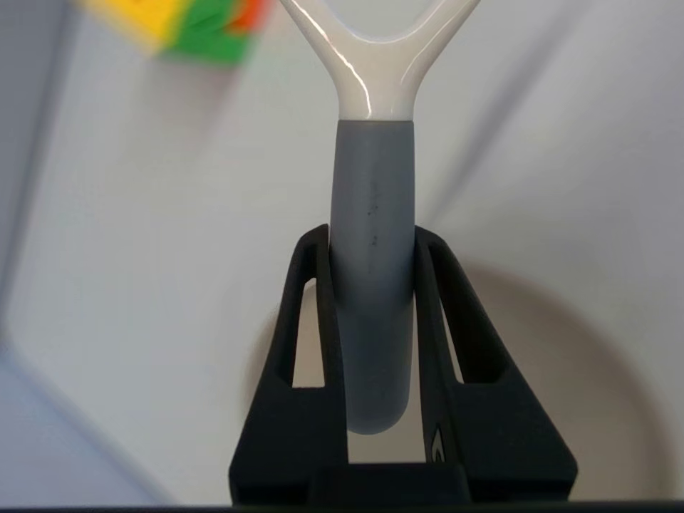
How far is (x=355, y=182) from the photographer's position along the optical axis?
106 mm

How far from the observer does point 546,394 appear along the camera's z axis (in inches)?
8.91

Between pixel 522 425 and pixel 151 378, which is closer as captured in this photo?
pixel 522 425

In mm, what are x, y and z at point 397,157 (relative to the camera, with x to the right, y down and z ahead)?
(13, -23, 105)

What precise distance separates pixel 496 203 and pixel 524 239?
0.071 feet

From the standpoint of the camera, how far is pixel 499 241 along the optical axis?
0.22 metres

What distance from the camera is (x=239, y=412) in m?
0.31

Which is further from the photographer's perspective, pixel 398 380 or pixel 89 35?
pixel 89 35

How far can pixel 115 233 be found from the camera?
317 mm

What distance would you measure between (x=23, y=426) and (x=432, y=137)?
0.38 metres

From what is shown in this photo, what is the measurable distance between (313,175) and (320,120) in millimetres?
29

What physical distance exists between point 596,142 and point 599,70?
0.094 feet

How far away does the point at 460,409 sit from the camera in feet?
0.23

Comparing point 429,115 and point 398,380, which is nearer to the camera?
point 398,380

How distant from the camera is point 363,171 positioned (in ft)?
0.34

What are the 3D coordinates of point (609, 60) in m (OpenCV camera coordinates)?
(0.110, -0.081, 0.189)

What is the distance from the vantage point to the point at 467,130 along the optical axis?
0.22m

